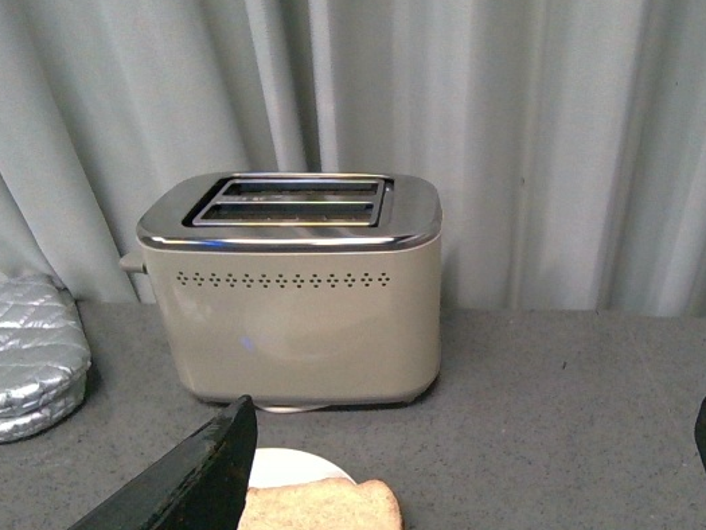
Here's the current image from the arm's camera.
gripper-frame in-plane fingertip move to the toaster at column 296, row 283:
4.3 inches to the left and 5.4 inches down.
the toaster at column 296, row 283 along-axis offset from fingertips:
11.6 inches.
